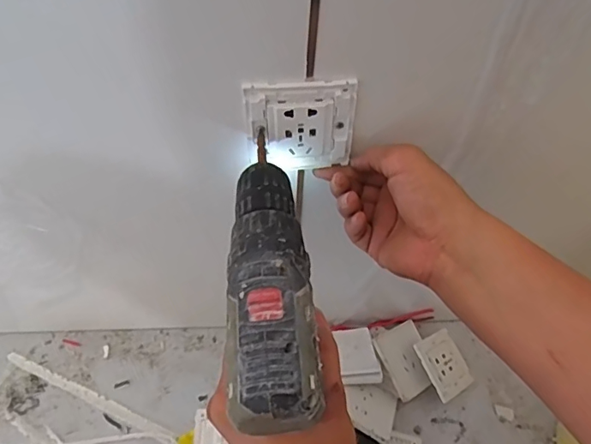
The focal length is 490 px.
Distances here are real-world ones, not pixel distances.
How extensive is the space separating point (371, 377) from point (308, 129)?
0.393m

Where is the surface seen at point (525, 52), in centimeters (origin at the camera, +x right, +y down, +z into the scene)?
(15.6, -11.4, 33.5)

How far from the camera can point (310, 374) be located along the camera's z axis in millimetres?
252

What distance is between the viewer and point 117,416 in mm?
644

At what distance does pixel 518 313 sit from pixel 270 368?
157 millimetres

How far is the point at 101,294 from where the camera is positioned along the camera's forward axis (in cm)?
61.3

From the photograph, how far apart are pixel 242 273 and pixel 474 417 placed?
0.528 m

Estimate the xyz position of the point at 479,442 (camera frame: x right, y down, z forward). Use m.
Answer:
(0.242, 0.290, 0.651)

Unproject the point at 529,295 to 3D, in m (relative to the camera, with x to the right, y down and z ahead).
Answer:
(0.140, 0.044, 0.295)

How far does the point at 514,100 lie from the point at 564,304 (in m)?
0.161

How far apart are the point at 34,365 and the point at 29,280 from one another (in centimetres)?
17.9

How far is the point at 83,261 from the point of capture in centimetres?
54.4

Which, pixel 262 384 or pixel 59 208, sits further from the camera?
pixel 59 208

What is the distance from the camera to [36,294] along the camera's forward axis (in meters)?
0.590

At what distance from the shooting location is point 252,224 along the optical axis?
300mm

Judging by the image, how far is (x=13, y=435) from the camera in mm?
628

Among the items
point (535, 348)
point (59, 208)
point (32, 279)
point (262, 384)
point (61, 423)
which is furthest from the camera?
point (61, 423)

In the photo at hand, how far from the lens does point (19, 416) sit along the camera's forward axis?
64.2 centimetres

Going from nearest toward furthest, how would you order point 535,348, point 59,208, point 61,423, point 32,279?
point 535,348
point 59,208
point 32,279
point 61,423

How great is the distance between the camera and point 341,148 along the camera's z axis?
0.398m

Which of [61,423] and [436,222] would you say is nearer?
[436,222]

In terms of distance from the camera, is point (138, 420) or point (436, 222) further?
point (138, 420)

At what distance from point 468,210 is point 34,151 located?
335 mm
